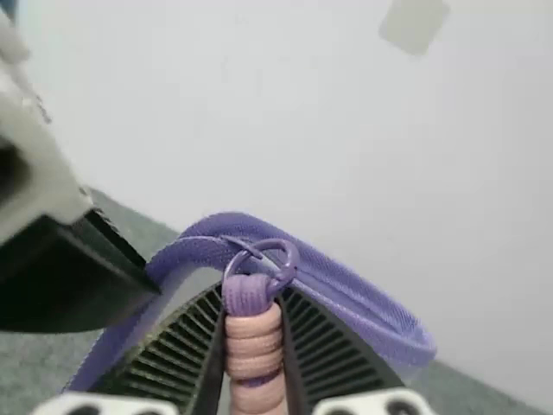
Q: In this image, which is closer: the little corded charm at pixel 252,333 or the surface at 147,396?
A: The surface at 147,396.
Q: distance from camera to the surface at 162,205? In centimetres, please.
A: 55.9 centimetres.
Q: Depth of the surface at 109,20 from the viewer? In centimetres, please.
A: 48.8 centimetres.
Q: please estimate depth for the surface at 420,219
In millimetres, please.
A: 490 millimetres.
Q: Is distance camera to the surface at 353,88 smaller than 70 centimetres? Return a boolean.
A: True
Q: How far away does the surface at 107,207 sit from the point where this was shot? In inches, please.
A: 21.2 inches.
